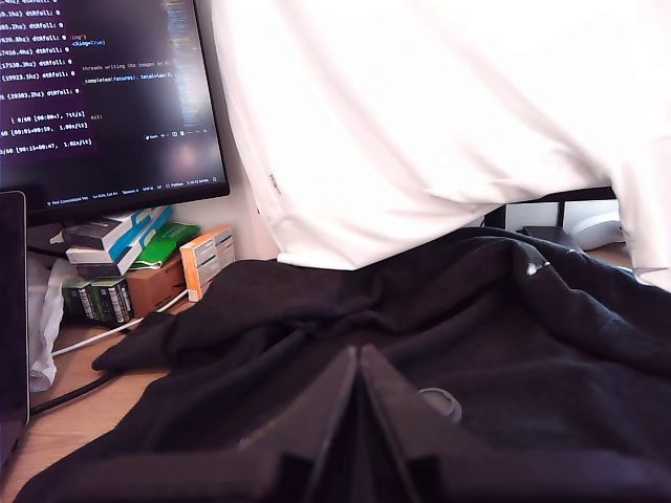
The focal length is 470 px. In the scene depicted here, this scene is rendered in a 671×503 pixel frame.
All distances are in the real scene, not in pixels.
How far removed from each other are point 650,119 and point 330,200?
0.948 ft

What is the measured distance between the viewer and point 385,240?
1.610 ft

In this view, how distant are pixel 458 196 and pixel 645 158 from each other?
0.502ft

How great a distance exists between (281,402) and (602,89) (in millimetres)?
364

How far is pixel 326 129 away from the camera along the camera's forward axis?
1.561 ft

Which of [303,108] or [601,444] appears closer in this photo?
[601,444]

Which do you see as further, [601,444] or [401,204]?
[401,204]

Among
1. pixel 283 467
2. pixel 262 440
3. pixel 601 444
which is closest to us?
pixel 283 467

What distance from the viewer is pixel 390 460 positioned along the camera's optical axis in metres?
0.088

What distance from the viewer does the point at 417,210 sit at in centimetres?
47.5

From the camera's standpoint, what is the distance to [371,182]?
0.480m

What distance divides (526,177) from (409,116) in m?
0.121

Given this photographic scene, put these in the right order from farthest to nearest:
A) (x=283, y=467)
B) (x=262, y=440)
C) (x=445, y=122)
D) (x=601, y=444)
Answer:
(x=445, y=122), (x=601, y=444), (x=262, y=440), (x=283, y=467)

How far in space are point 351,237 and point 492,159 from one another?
0.158 meters

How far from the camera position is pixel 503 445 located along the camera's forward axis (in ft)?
1.021

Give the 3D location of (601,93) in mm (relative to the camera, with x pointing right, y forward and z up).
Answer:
(217, 395, 129)

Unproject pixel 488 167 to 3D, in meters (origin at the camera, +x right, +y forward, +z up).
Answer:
(0.137, 0.439, 0.076)

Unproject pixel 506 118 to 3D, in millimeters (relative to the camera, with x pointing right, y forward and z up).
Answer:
(149, 424, 117)

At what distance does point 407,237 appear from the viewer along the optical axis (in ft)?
1.582

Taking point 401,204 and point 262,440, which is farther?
point 401,204

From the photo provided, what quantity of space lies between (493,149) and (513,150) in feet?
0.056

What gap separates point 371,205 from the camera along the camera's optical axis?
484 mm

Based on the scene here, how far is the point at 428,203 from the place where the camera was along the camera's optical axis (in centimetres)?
47.0
